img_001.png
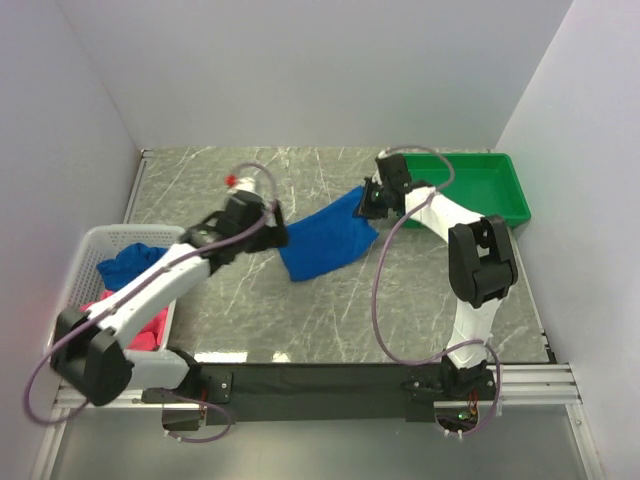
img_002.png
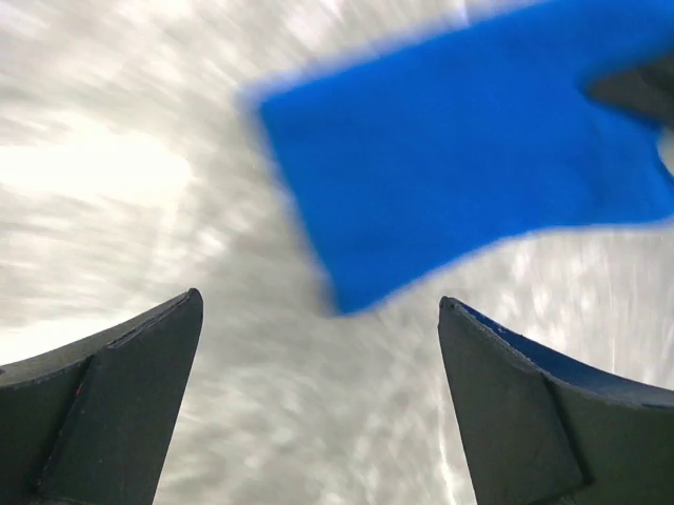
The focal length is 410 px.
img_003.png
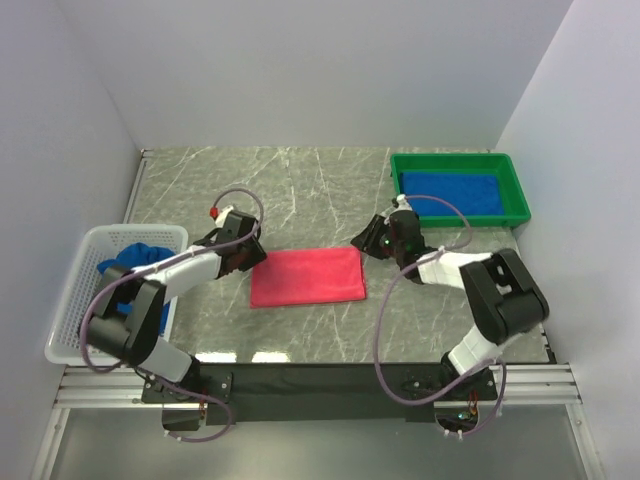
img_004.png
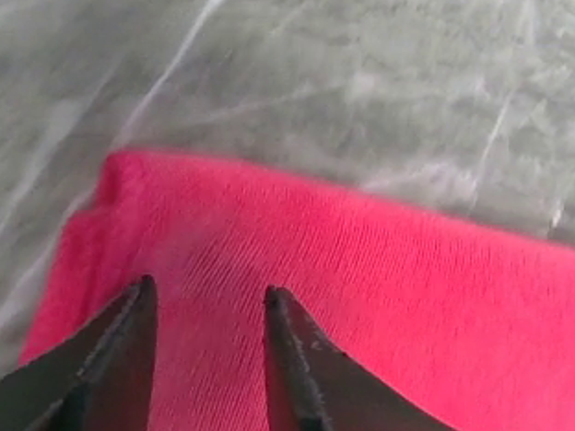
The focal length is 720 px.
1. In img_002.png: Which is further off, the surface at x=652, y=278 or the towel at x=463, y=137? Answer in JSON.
{"estimate": "surface at x=652, y=278"}
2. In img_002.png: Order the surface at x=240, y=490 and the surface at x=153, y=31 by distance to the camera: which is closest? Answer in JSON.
{"estimate": "surface at x=153, y=31"}
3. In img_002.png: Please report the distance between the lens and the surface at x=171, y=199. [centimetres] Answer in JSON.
{"estimate_cm": 27.8}
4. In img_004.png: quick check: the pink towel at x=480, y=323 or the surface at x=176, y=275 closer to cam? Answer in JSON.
{"estimate": "surface at x=176, y=275"}
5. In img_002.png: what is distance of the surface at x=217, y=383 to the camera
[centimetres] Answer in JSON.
{"estimate_cm": 29.9}
